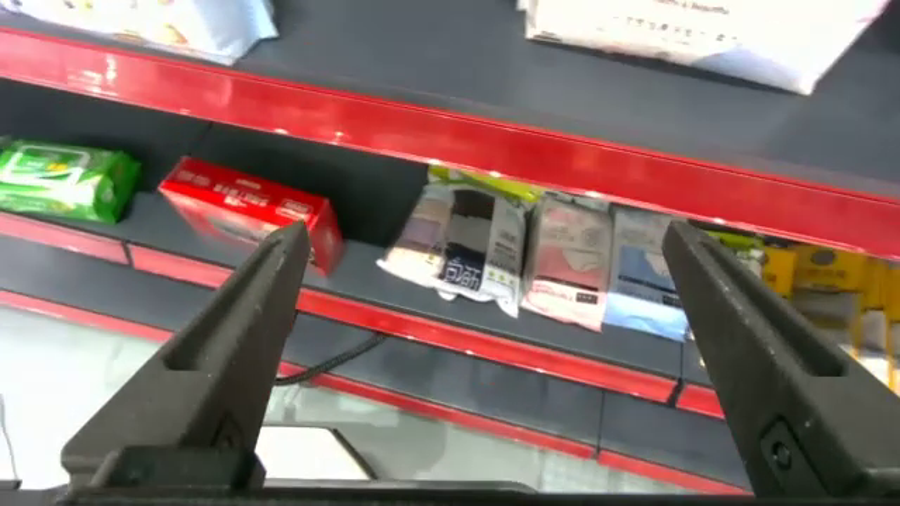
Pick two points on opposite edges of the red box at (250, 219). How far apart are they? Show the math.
True size ≈ 9.8 cm
Edges: (243, 242), (263, 180)
Size in the image = √((263 - 243)² + (242 - 180)²) = 65 px
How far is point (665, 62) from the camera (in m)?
0.342
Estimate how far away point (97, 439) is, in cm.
6.5
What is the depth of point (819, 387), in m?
0.074
